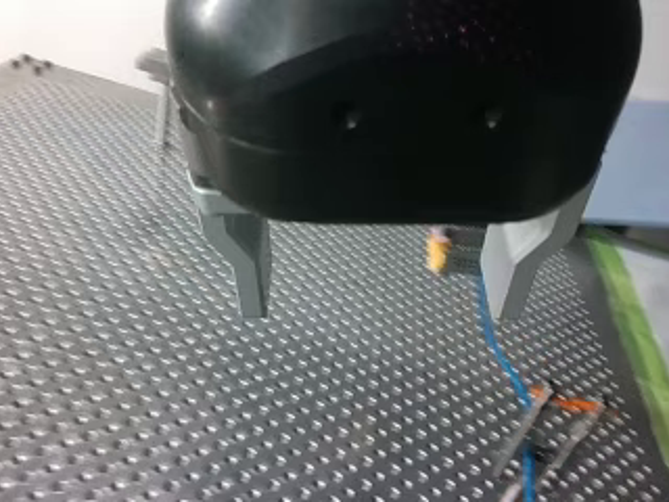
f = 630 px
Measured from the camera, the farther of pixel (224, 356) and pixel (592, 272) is pixel (592, 272).
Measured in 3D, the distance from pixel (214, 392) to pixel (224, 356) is 4.0 centimeters.
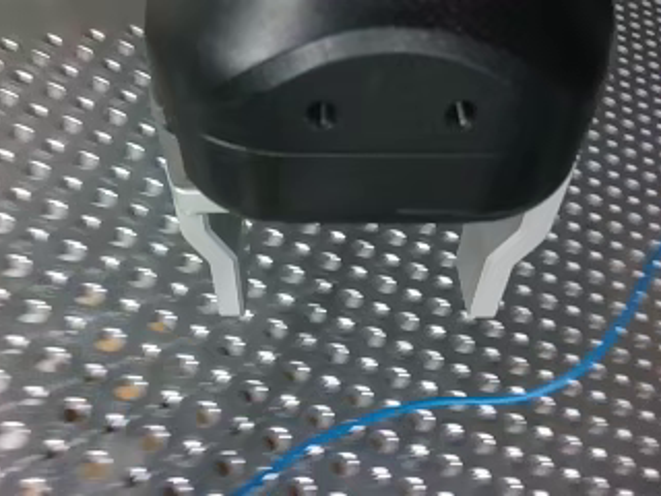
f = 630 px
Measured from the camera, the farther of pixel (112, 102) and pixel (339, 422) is pixel (112, 102).
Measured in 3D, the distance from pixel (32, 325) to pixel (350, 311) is 12.5 centimeters.
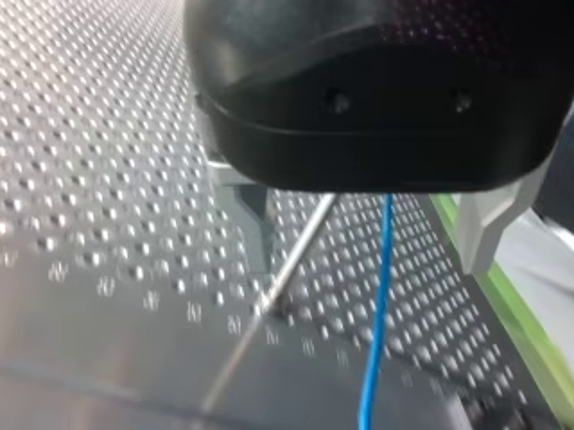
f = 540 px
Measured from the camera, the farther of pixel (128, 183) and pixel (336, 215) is pixel (336, 215).
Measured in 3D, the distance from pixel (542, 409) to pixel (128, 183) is 28.5 centimeters.
